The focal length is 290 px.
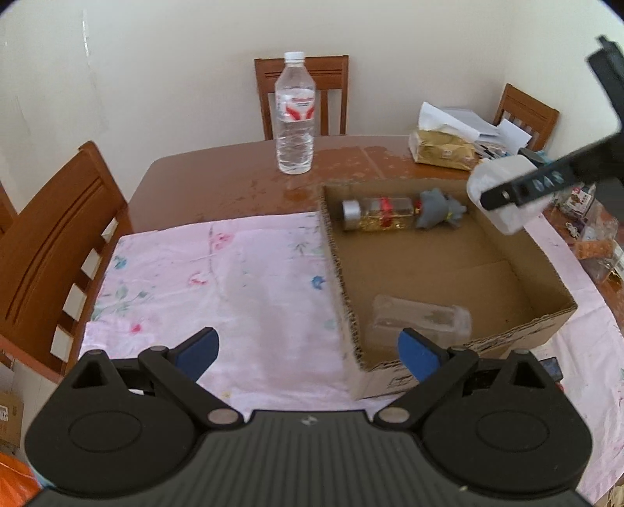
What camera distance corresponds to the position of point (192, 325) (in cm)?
29.0

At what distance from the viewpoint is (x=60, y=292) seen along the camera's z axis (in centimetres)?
32.6

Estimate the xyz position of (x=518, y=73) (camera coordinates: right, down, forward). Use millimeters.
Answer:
(1097, -987, 971)

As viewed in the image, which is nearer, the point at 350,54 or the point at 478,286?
the point at 478,286

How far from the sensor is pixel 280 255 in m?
0.362

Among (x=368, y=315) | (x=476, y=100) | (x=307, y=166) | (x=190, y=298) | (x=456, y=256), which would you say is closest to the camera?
(x=368, y=315)

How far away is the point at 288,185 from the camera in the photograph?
485 millimetres

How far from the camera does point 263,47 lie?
3.055 ft

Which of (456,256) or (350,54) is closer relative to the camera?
(456,256)

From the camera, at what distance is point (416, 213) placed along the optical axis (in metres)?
0.367

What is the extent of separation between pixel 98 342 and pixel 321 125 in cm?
117.1

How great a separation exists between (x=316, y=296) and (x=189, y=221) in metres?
0.241

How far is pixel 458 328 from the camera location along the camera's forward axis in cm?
21.8

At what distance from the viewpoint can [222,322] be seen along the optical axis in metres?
0.293

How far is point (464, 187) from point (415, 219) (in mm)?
102

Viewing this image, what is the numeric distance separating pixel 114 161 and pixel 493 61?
2.009 metres

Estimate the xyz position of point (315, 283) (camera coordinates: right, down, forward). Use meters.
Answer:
(0.008, 0.024, 0.333)

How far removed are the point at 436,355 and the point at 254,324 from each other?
0.221 meters

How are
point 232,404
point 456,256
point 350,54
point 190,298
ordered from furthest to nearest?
point 350,54, point 456,256, point 190,298, point 232,404

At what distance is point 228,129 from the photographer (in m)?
1.168

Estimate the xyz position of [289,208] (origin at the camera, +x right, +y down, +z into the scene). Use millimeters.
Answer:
(-29, -82, 438)

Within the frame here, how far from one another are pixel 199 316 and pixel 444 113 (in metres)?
0.544

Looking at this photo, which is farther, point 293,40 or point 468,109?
point 468,109
